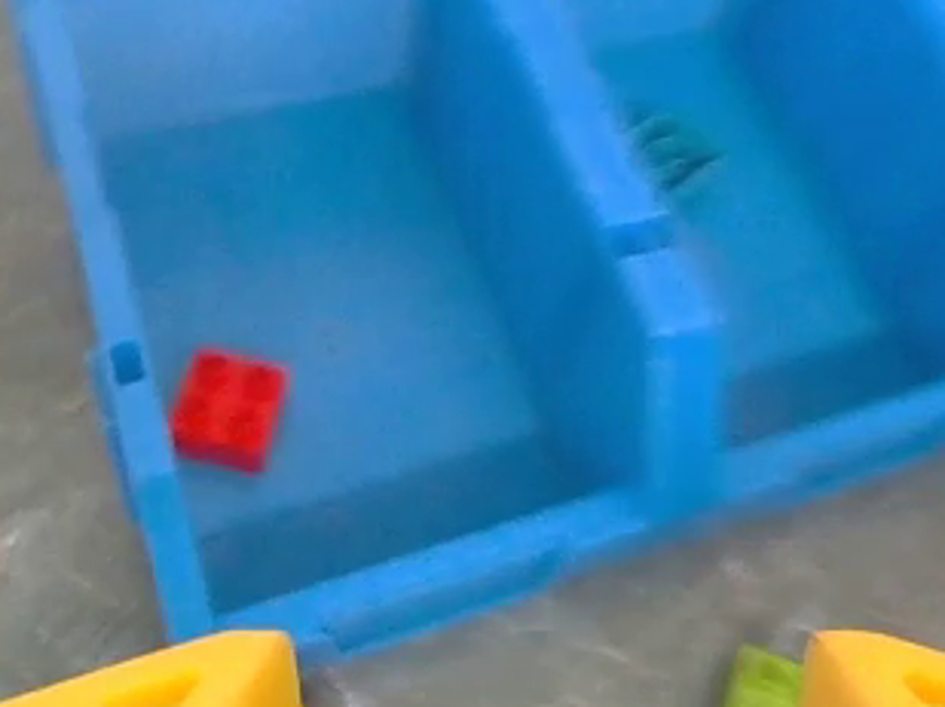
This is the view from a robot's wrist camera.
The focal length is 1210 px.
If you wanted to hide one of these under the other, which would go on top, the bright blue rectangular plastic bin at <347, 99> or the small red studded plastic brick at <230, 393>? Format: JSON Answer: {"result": "the bright blue rectangular plastic bin"}
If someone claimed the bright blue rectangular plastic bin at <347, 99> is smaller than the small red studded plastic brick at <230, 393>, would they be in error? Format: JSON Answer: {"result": "yes"}
